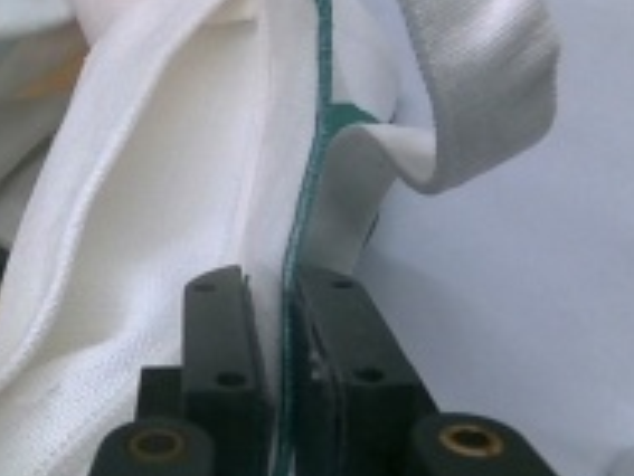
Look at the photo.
Q: Which of these two is further from the camera: pixel 394,206, pixel 464,437? Format: JSON
A: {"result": "pixel 394,206"}
Q: How far away from the viewer does pixel 166,55 sit in millimeters? No need to be exact. Format: JSON
A: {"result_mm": 136}
Q: Could you estimate how far pixel 202,68 is from the camera in millimeters? No need to be exact. Format: JSON
A: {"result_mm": 144}
Q: How much is the distance from pixel 464,437 to pixel 233,470 in millimeters? No need to be exact. Format: JSON
A: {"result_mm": 24}
